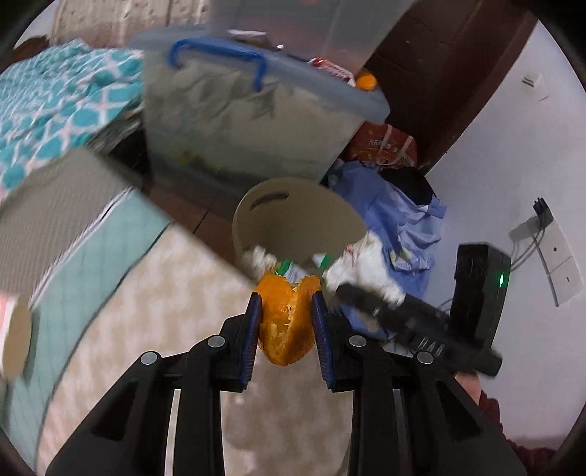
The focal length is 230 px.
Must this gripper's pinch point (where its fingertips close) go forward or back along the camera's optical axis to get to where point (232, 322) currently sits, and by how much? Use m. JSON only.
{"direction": "back", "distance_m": 0.043}

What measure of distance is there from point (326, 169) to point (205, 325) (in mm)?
304

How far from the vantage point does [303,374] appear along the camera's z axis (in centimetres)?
18.8

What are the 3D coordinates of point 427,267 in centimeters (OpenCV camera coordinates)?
(44.4, 7.3, 60.9)

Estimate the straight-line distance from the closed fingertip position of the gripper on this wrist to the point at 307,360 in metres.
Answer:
0.105

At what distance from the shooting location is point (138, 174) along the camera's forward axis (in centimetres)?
43.1

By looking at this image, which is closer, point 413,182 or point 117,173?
point 117,173

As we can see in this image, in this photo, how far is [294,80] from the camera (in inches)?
8.64

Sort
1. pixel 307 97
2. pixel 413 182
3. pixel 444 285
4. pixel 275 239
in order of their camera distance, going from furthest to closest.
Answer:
1. pixel 413 182
2. pixel 444 285
3. pixel 275 239
4. pixel 307 97

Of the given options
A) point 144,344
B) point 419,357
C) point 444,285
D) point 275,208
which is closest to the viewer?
point 419,357

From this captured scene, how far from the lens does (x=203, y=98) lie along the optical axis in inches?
11.08

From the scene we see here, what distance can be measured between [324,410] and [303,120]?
351 millimetres

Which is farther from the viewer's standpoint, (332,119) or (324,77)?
(332,119)

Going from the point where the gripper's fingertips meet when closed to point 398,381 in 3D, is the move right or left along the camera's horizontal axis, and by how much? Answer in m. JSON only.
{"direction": "right", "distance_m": 0.038}

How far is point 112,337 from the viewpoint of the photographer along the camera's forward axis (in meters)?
0.143

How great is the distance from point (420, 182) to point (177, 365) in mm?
911

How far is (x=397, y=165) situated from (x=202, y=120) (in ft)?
3.025

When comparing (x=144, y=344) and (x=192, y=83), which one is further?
(x=192, y=83)

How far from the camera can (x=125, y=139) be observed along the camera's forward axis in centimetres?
35.5

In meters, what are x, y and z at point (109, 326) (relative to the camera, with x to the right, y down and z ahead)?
(-0.162, 0.075, 0.147)

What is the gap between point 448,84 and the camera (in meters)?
0.593

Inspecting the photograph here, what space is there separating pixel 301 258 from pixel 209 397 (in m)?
0.417

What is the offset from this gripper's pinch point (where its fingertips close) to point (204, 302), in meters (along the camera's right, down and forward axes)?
(-0.076, 0.019, 0.063)

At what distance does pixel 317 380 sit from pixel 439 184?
96.5 cm

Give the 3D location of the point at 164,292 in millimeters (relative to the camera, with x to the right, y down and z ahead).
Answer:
(-115, 45, 184)

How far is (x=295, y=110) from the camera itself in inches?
10.65

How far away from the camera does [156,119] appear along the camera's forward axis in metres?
0.336
